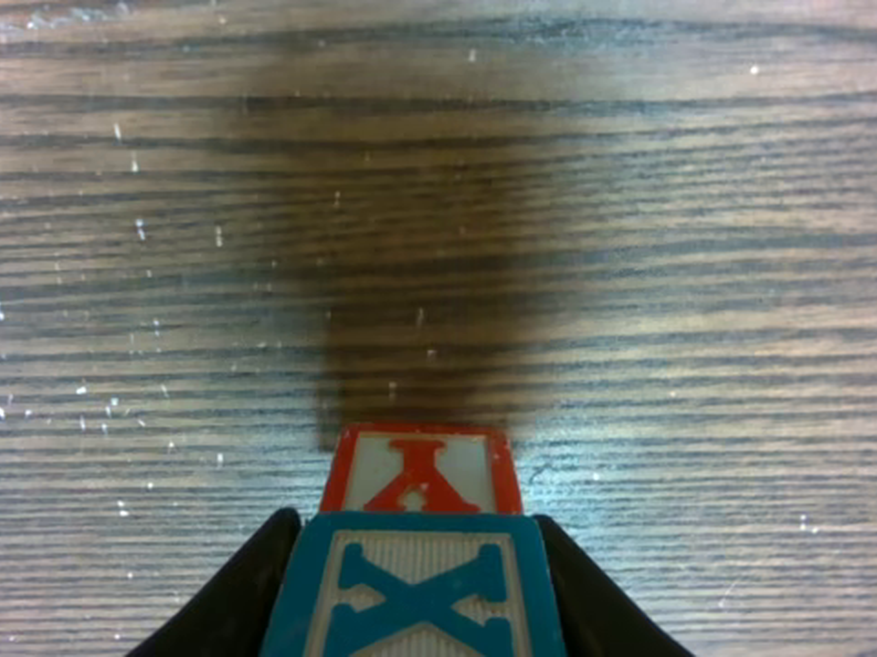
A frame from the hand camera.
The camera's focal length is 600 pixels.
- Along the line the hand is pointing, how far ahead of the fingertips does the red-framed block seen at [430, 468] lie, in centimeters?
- Approx. 0.5 centimeters.
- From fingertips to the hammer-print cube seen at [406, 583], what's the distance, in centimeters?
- 2.8 centimeters in a straight line.
